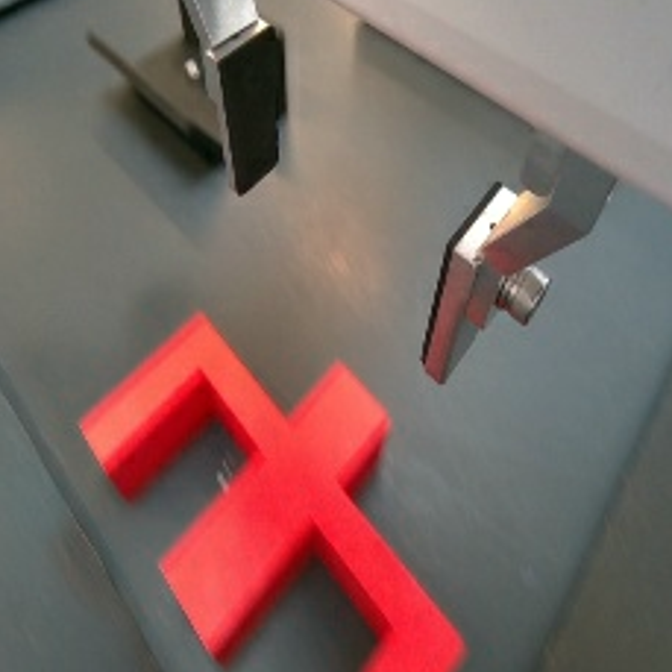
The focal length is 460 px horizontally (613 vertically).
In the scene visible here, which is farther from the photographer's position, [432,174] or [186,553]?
[432,174]

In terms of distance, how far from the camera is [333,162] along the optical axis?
32.3 cm

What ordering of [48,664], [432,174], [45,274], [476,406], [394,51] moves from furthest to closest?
[394,51]
[432,174]
[45,274]
[476,406]
[48,664]

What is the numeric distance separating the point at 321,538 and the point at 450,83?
29.7cm

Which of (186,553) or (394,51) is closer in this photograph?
(186,553)

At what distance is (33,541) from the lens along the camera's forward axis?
7.25 inches

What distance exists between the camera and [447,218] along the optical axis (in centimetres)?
30.1

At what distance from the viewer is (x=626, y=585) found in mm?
182

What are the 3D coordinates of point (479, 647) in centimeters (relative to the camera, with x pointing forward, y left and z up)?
(18.9, -5.9, -9.6)

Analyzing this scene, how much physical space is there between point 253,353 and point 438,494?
111mm

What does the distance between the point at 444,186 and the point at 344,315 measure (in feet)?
0.356

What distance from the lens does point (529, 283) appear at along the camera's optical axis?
0.116m

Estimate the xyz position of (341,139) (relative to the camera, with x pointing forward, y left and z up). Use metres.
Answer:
(0.335, -0.004, 0.107)

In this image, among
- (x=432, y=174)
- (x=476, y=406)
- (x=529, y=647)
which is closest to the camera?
(x=529, y=647)

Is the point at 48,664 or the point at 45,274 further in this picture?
the point at 45,274

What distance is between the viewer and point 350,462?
0.193 meters

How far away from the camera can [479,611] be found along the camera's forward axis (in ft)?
0.641

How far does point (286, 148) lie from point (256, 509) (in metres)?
0.213

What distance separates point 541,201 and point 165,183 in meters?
0.273

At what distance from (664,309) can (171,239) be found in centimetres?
29.7

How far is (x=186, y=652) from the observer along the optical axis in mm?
183

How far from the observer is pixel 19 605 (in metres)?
0.168

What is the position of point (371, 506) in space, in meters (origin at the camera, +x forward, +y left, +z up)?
(0.214, -0.016, -0.060)
